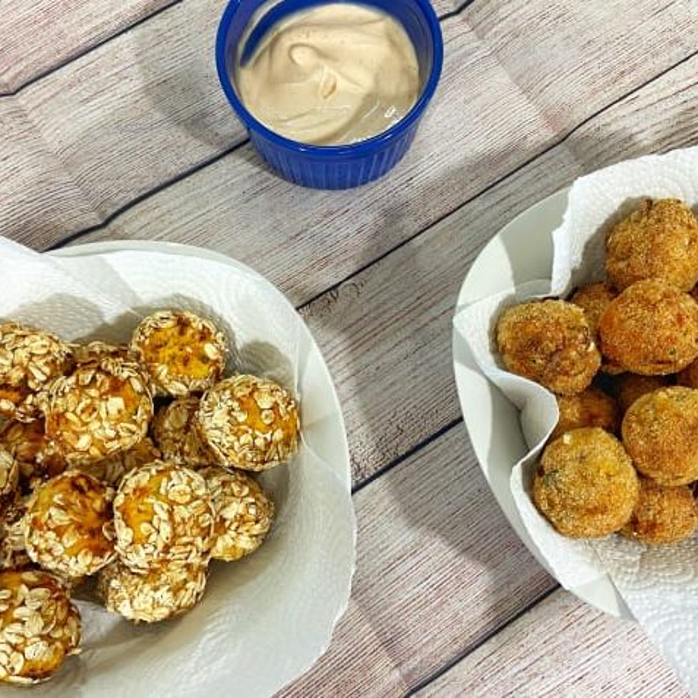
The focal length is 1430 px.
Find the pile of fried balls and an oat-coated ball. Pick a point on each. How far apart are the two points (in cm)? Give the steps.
Pile of fried balls: at (697, 382), depth ≈ 54.4 cm
Oat-coated ball: at (21, 625), depth ≈ 50.3 cm
Gap across the image ≈ 26.1 cm
Depth gap = 54.4 - 50.3 = 4.1 cm
Total distance = √(gap across the image² + depth gap²) = √(26.1² + 4.1²) = 26.4 cm
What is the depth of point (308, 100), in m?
0.601
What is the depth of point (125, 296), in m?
0.563
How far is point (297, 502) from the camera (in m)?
0.544
